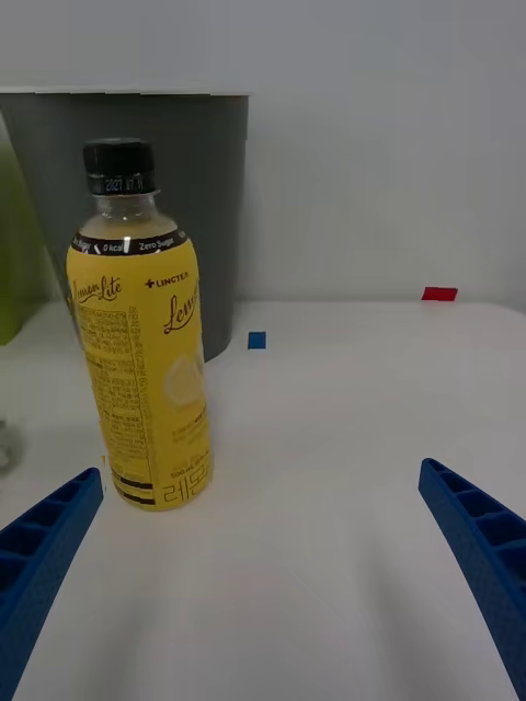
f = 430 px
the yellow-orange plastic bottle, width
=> Around 6.0 centimeters, I'd say.
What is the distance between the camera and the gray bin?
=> I'd say 31.4 centimeters.
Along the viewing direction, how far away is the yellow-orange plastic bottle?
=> It's about 20.4 centimeters away.
